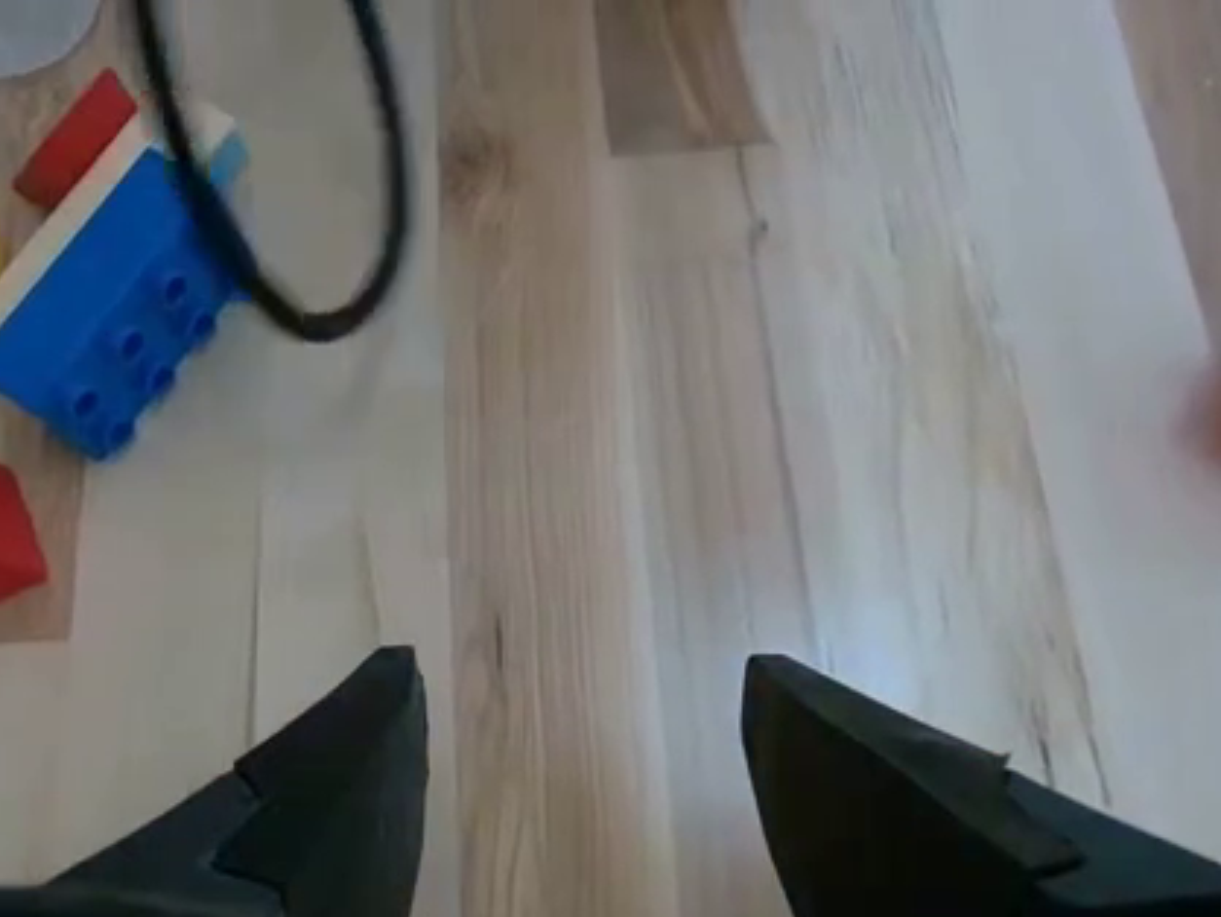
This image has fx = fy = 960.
**Would the blue block seen at (97, 337) be too wide to fit between fingers spread 5 centimetres apart? Yes or no?**
no

**Should the blue block seen at (97, 337) go left or right if it is to be horizontally centred in this photo?**
right

